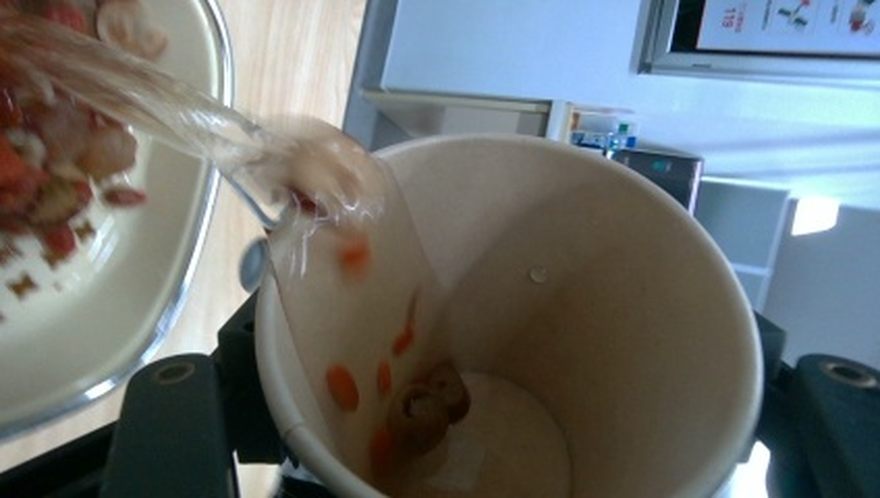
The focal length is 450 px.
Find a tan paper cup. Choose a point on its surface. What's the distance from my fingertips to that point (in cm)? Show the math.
Where the fingertips would meet: pixel (474, 275), depth: about 11.2 cm
Tan paper cup: pixel (557, 281), depth: about 11.8 cm
Forward = object depth - fingertip depth = 11.8 - 11.2 = 0.6 cm
Right of the fingertips: about 2.2 cm
Down from the fingertips: about 0.2 cm
Distance = sqrt(forward^2 + right^2 + down^2) = sqrt(0.6^2 + 2.2^2 + 0.2^2) = 2.3 cm
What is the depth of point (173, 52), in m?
0.146
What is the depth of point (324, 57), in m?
0.411
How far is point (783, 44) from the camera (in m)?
1.222
